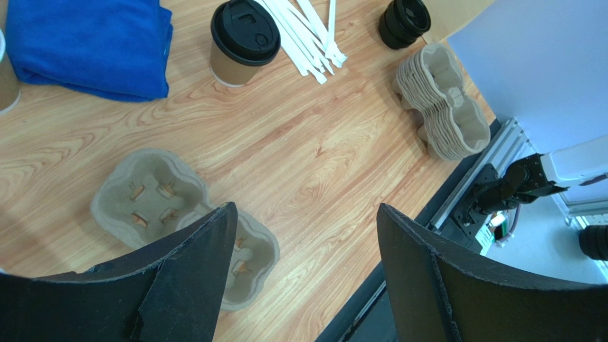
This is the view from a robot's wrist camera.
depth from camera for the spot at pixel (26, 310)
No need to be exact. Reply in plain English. The spot at pixel (26, 310) has a depth from the camera of 43 mm.
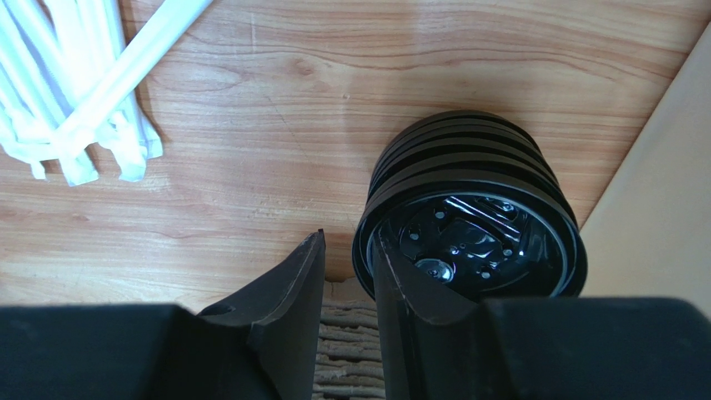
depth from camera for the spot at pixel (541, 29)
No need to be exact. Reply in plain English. The spot at pixel (541, 29) has a depth from the camera of 159 mm.
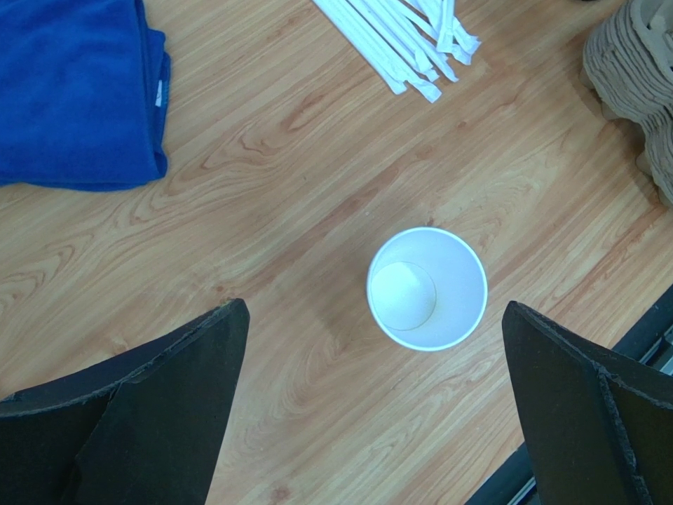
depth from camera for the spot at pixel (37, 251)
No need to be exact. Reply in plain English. The spot at pixel (37, 251) has a depth from the camera of 396 mm.
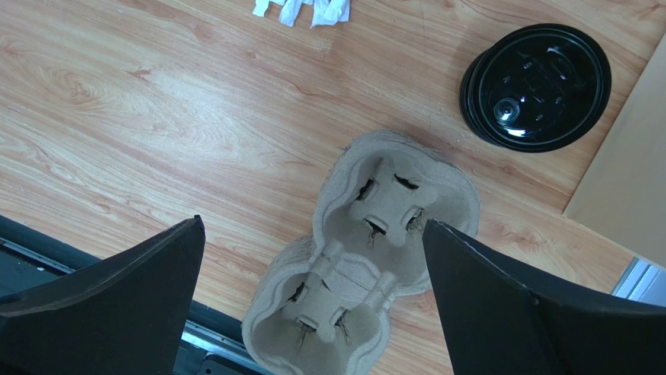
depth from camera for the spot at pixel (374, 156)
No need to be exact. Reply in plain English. The spot at pixel (374, 156) has a depth from the camera of 271 mm.
